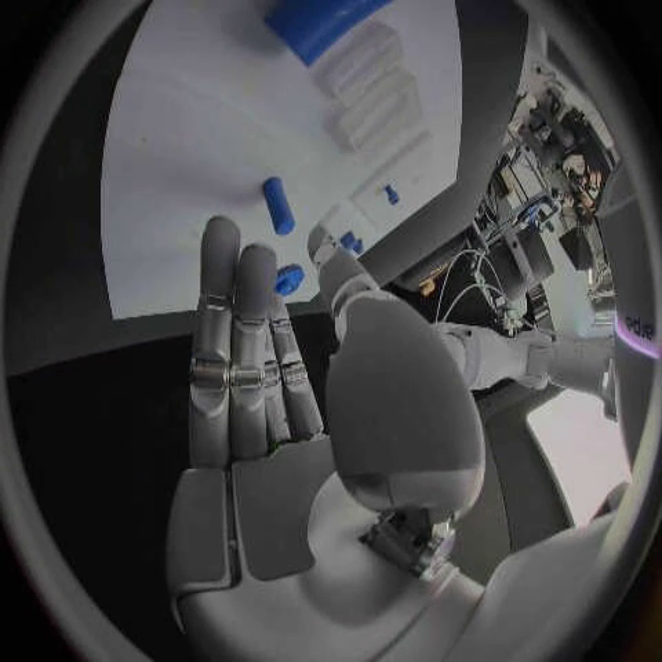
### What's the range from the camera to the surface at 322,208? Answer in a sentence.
The camera is 20.2 cm from the surface at 322,208.

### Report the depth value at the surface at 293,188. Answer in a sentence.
It's roughly 15.9 cm from the lens.

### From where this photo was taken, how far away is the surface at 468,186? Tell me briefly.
About 27.9 cm.

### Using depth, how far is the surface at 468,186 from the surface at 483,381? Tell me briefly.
approx 33.8 cm

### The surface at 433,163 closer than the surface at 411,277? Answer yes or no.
Yes.

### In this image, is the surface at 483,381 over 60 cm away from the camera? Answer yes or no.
No.

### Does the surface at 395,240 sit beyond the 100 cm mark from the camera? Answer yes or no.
No.

